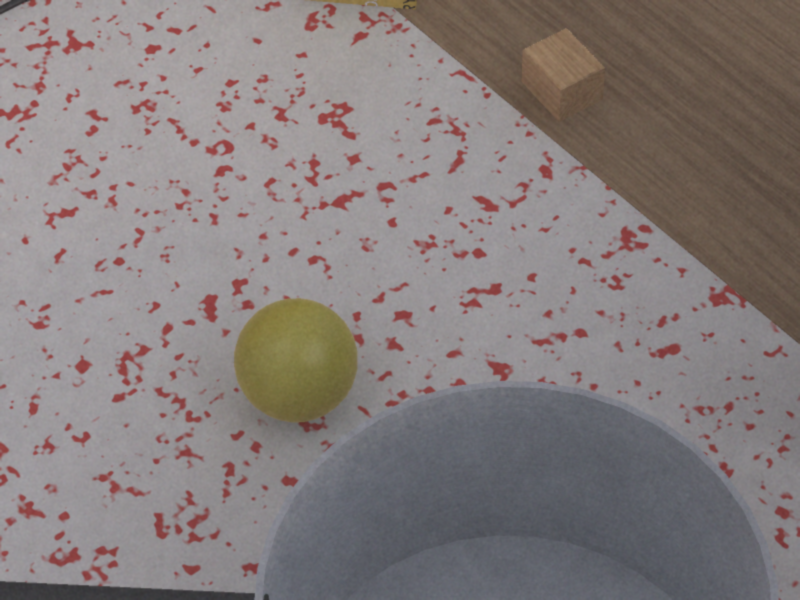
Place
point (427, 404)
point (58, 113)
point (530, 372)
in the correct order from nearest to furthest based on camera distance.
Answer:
1. point (427, 404)
2. point (530, 372)
3. point (58, 113)

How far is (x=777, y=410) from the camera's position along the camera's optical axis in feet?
3.497

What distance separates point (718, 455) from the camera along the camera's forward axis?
1.052 meters

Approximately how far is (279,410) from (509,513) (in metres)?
0.115

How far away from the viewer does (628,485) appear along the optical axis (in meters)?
0.967

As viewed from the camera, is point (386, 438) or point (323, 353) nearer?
point (386, 438)

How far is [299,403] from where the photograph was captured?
1.034 meters

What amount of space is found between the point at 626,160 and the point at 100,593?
1.338ft

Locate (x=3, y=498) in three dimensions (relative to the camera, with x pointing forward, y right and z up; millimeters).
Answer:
(1047, -180, -90)

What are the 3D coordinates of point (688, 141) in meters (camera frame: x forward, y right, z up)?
(1.165, 0.146, 0.080)

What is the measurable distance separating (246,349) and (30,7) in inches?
11.63

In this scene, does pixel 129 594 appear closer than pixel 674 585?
Yes

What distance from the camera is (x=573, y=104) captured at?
1170mm

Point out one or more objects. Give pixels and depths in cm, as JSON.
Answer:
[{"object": "ball", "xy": [295, 360], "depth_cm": 102.6}]

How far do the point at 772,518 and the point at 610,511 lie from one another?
8.7 centimetres

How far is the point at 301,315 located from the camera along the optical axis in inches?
40.76

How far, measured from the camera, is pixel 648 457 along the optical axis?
3.096ft

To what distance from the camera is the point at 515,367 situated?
3.557ft
